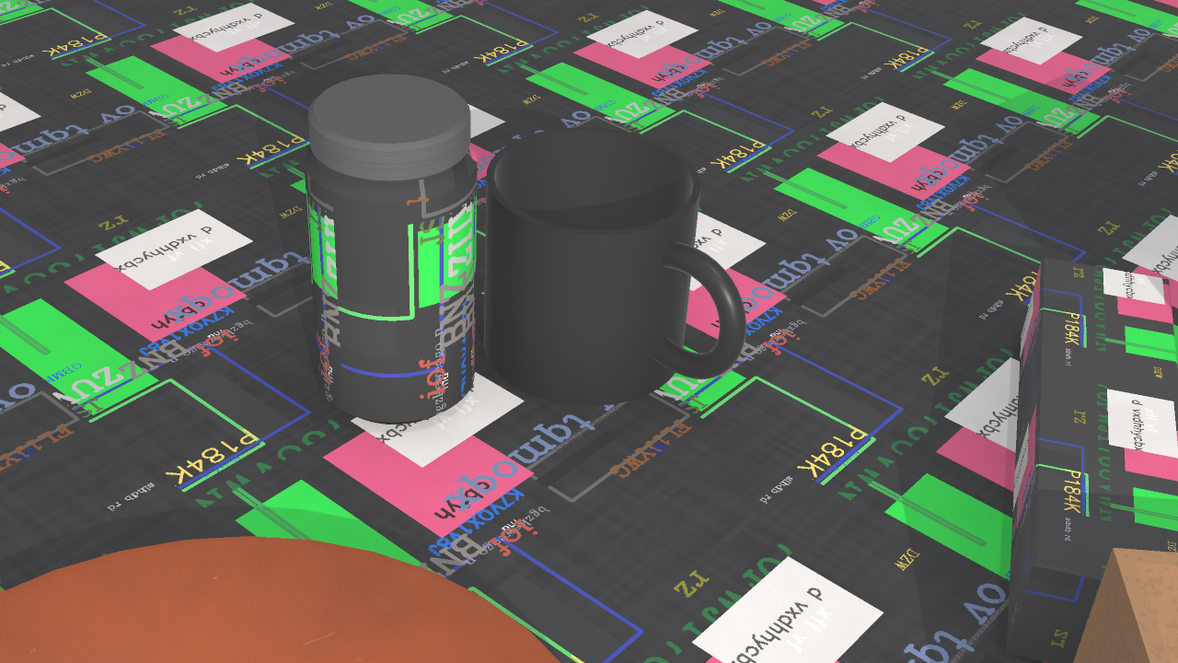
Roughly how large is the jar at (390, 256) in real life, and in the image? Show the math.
Physical size ≈ 12.9 cm
Edge pixels: (390, 74), (390, 424)
Size in pixels = 424 − 74 = 350 px
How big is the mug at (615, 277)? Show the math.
Physical size ≈ 11.1 cm
Edge pixels: (615, 130), (615, 403)
Size in pixels = 403 − 130 = 273 px
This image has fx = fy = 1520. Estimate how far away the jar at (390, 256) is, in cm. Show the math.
Distance from the camera = focal length × physical size ÷ size in pixels = 1520 × 12.9 ÷ 350 = 56.0 cm
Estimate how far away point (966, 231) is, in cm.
71.6
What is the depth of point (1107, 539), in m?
0.486
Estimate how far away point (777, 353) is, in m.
0.629
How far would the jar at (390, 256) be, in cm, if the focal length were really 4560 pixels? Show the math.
Distance from the camera = focal length × physical size ÷ size in pixels = 4560 × 12.9 ÷ 350 = 168.1 cm
